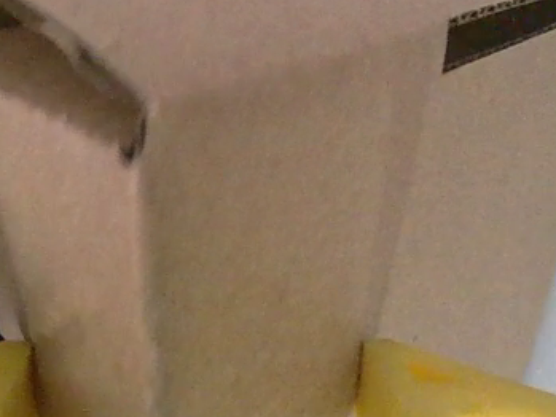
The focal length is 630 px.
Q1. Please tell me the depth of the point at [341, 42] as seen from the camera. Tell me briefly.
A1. Depth: 0.067 m.

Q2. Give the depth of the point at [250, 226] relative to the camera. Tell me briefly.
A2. Looks like 0.064 m.

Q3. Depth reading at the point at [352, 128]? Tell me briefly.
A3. Looks like 0.073 m.

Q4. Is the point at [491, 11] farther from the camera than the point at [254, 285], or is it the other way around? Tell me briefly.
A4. The point at [491, 11] is more distant.

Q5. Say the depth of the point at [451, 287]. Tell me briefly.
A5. I'd say 0.121 m.

